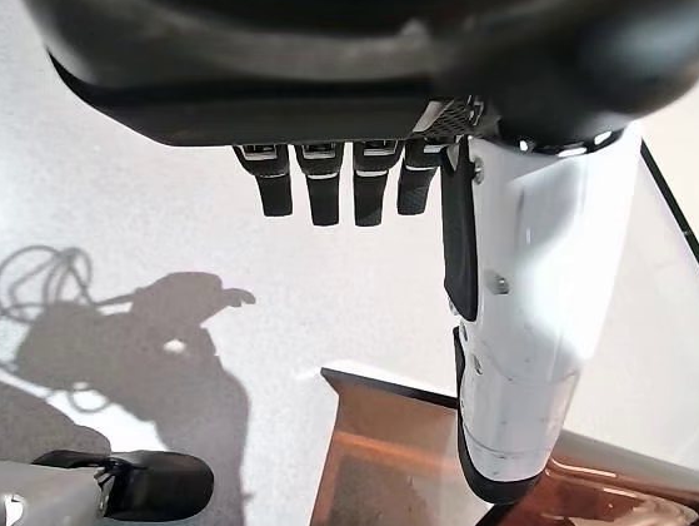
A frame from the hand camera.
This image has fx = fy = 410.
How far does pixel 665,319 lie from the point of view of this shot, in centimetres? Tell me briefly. From the viewpoint of this photo, pixel 665,319 is 119.0 centimetres away.
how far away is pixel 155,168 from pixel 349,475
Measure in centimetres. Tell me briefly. The direct distance between pixel 349,475 and pixel 155,168 works out to 50.4 centimetres.
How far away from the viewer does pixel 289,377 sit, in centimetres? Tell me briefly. The estimated depth of pixel 289,377 from the camera is 56.7 centimetres.
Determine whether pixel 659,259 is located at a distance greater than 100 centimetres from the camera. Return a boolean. true
